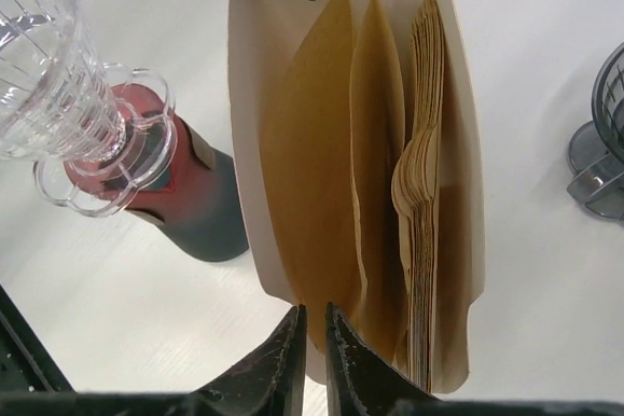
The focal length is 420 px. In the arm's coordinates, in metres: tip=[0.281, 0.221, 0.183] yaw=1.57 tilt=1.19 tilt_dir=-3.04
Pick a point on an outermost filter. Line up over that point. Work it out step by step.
Outermost filter: pixel (312, 179)
Spot straight below the gripper: (319, 317)
Error right in the image ≈ 0.005 m
Error up in the image ≈ 0.041 m
Image right, in the arm's axes = (cos(yaw), sin(yaw)) = (cos(1.57), sin(1.57)) = (0.001, 1.000)
Image up, in the arm's axes = (-sin(yaw), cos(yaw)) = (-1.000, 0.001)
Move = error right · image right + error up · image up = 0.005 · (0.001, 1.000) + 0.041 · (-1.000, 0.001) = (-0.041, 0.005) m
Goal = tip + move = (0.281, 0.221) + (-0.041, 0.005) = (0.240, 0.226) m
Distance to move = √((-0.041)² + 0.005²) = 0.041 m
Lined up to begin with (within 0.02 m)? 0.041 ≥ 0.02, so no
